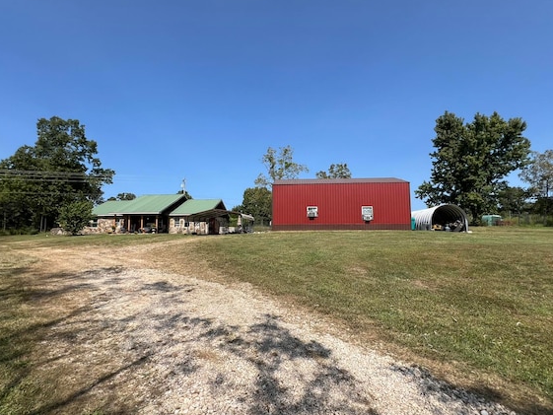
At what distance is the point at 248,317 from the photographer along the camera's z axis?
523 cm

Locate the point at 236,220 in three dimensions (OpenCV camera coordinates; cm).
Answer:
(-623, 209, 4455)

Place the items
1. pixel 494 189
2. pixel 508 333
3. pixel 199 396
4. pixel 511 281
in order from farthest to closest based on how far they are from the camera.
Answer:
pixel 494 189 > pixel 511 281 > pixel 508 333 > pixel 199 396

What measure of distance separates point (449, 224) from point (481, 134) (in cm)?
1839

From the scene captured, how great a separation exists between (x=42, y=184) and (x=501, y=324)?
52.1 meters

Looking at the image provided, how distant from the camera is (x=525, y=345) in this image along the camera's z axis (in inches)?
164

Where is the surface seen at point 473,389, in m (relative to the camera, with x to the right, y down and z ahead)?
(2.22, 2.06, 3.17)

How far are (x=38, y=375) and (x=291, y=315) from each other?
3.65 m

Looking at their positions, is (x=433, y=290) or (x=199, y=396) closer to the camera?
(x=199, y=396)

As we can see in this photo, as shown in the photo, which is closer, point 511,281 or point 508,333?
point 508,333

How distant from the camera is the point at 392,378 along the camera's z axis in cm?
334

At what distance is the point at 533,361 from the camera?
148 inches

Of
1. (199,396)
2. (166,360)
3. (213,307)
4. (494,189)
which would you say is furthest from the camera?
(494,189)

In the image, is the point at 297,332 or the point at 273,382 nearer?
the point at 273,382

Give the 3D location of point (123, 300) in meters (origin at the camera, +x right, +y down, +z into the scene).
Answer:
(-3.23, 1.98, 6.08)

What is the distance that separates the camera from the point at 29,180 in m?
40.9

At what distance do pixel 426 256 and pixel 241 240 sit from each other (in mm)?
9825

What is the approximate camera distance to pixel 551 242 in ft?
43.2

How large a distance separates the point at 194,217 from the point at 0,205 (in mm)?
32307

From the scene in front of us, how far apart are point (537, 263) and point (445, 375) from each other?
7.36 metres

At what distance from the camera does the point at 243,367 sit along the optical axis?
11.5 ft

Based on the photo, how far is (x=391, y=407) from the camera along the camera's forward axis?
9.15 ft

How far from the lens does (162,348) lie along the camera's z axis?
3.94 m
